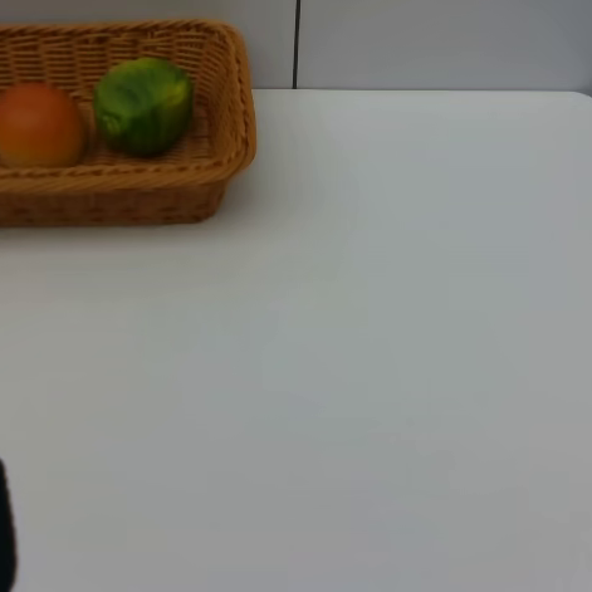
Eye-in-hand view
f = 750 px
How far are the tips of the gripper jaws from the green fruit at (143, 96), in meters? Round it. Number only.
0.44
